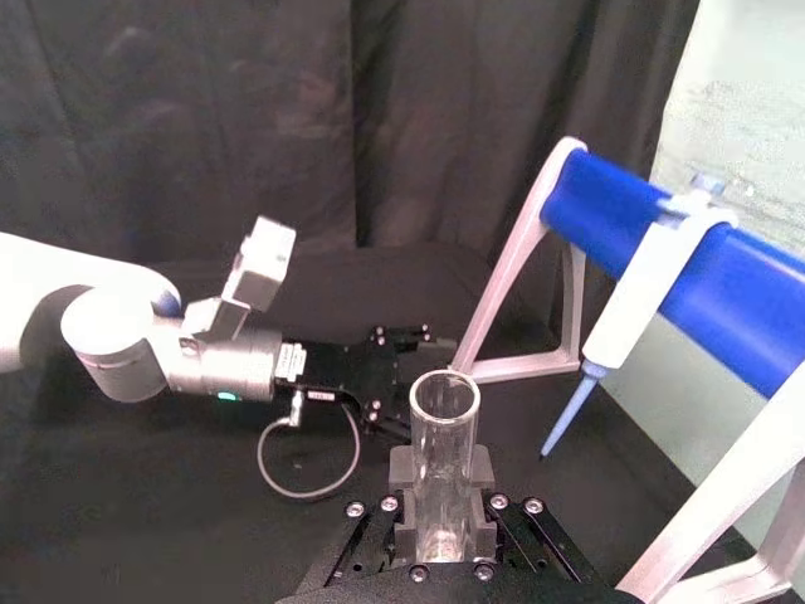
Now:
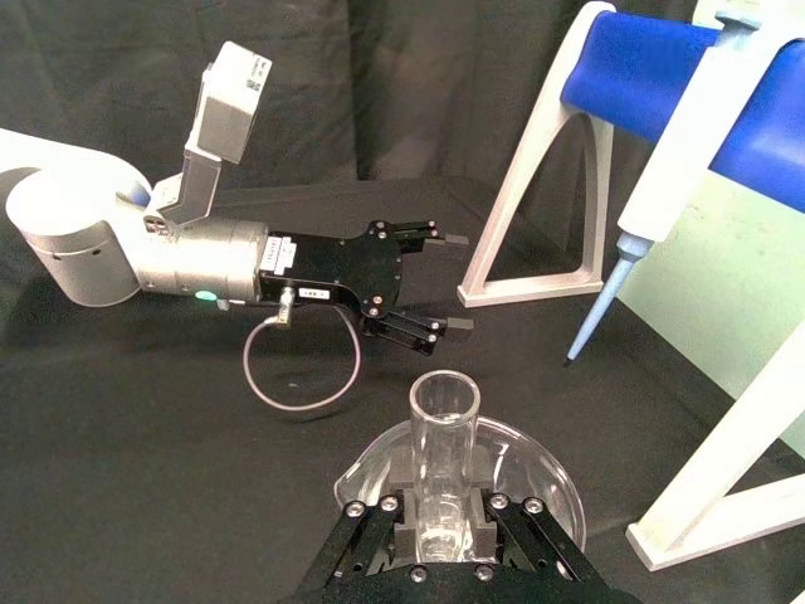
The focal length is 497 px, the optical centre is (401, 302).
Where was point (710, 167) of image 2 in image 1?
[658, 311]
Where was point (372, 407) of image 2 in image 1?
[369, 489]
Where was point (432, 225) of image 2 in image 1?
[425, 330]
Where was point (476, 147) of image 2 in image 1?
[468, 218]
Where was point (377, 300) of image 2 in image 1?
[376, 404]
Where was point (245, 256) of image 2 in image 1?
[263, 365]
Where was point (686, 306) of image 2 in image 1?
[662, 368]
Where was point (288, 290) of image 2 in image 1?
[299, 393]
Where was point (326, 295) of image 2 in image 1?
[331, 397]
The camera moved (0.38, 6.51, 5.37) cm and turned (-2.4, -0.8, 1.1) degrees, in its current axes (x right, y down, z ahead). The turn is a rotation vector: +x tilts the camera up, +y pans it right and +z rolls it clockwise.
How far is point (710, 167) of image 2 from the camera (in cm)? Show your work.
Match in image 1: (658, 311)
Lens distortion: small
With the camera's turn undone = (658, 311) rotated by (2.4, 0.8, -1.1) degrees = (667, 285)
Parallax in y = 285 - 167 = 118 px
Pixels from centre = 285 - 302 = -17 px
Depth = (focal length · move down - pixels from centre · move ahead) / parallax = (497 · 6.51 - (-17) · 5.37) / 118 = (3235.47 - (-91.29)) / 118 = 3326.76 / 118 = 28.2 cm
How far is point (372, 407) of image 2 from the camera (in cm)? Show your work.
Match in image 1: (369, 489)
Lens distortion: small
With the camera's turn undone = (369, 489) rotated by (2.4, 0.8, -1.1) degrees = (380, 466)
Parallax in y = 466 - 407 = 59 px
Pixels from centre = 466 - 302 = 164 px
Depth = (focal length · move down - pixels from centre · move ahead) / parallax = (497 · 6.51 - 164 · 5.37) / 59 = (3235.47 - 880.68) / 59 = 2354.79 / 59 = 39.9 cm
